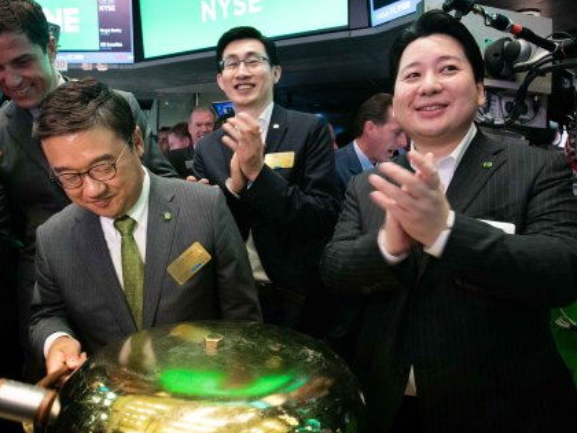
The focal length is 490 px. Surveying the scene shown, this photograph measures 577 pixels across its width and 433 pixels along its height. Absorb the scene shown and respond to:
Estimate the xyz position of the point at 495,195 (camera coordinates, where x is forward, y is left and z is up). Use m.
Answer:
(1.30, -0.54, 0.05)

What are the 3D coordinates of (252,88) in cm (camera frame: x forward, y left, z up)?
(232, 17, 61)

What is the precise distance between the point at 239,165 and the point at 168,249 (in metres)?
0.58

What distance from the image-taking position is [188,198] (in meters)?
1.57

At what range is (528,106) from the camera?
2.22 m

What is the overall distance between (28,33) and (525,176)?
1.82 m

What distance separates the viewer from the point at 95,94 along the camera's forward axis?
1381mm

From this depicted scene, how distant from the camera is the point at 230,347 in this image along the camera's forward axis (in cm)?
76

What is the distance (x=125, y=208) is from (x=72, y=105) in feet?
1.05

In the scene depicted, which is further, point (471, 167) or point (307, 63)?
point (307, 63)

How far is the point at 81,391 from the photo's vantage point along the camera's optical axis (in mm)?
682

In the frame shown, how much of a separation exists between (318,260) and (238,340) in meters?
1.43

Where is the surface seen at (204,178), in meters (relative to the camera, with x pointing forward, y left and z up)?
(2.33, 0.40, 0.18)

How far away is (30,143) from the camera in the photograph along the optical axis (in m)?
1.96

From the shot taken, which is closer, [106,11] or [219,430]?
[219,430]

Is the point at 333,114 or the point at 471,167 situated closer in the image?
the point at 471,167

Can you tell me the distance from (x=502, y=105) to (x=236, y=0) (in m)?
2.81

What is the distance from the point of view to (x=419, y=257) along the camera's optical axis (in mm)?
1284

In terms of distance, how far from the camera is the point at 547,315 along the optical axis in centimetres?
131

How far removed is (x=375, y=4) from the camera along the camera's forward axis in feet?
12.1

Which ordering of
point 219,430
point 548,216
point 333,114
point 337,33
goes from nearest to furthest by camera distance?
1. point 219,430
2. point 548,216
3. point 337,33
4. point 333,114

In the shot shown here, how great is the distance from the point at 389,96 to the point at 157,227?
291 centimetres

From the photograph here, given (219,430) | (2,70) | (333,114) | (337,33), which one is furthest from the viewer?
(333,114)
